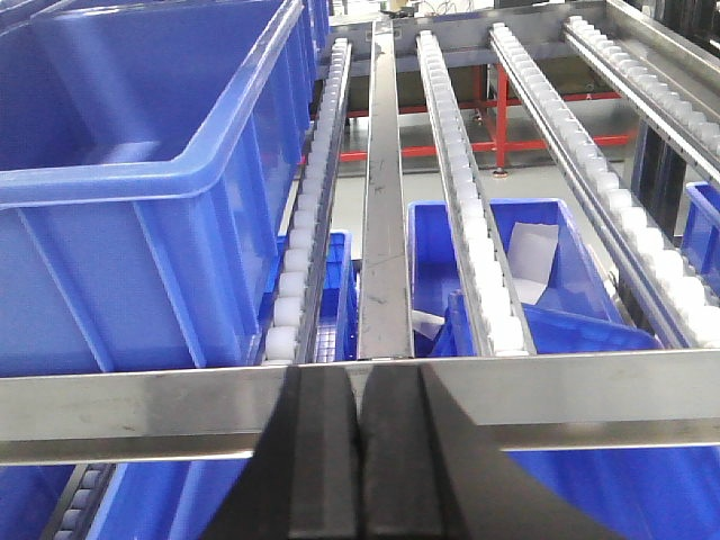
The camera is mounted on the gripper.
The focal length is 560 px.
Question: how far away is the steel rail near (x=563, y=399) from the camera in this shot
No need to be exact. Don't use digits.
Answer: fifteen inches

Question: Need depth of the point at (x=60, y=122) from the camera. No need to be exact. Don't use digits.
Answer: twenty-eight inches

Question: distance camera the point at (x=483, y=367)
No need to be exact. Don't use digits.
Answer: fifteen inches

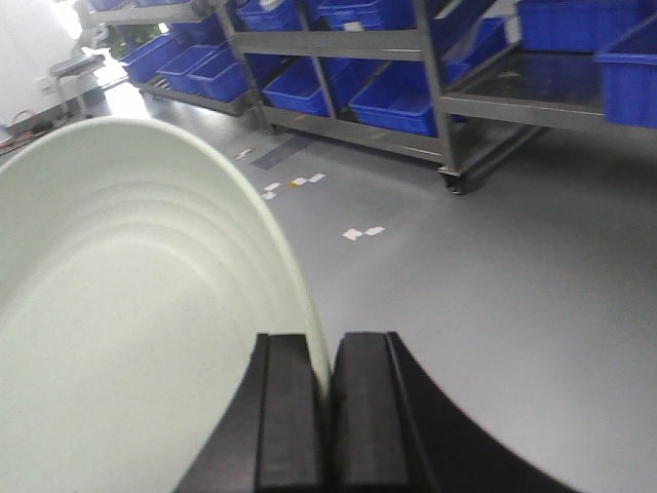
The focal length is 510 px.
Question: how far away is the plate near (x=124, y=309) from the camera in this shot
No need to be exact. Don't use digits.
Answer: eight inches

Question: Need depth of the point at (x=404, y=155) from the camera. No need to be exact. Don't use digits.
Answer: eighty-eight inches

Question: distance camera the point at (x=250, y=100)
No need to be exact. Don't use digits.
Answer: one hundred thirteen inches

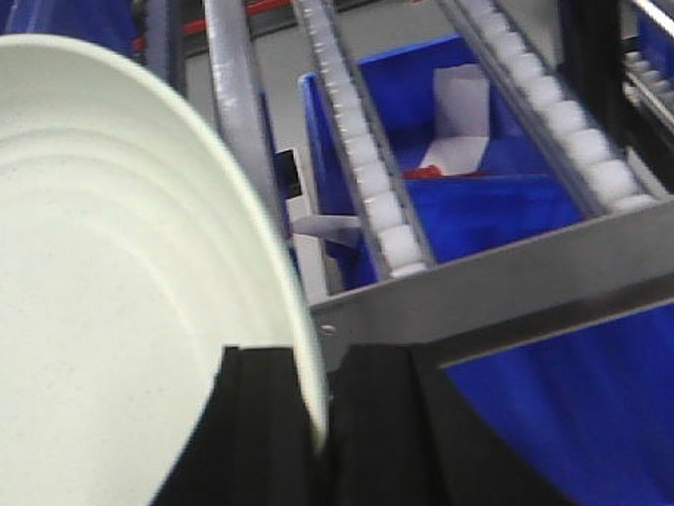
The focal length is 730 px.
Question: how far away is the green plate near (x=44, y=326) from the camera in this shot
No need to be exact. Don't use digits.
Answer: eight inches

Question: Need depth of the point at (x=580, y=201) from the camera. No need to be exact. Don't use digits.
Answer: nineteen inches

Question: distance camera the point at (x=434, y=216)
No need to be exact. Don't use digits.
Answer: thirty-seven inches

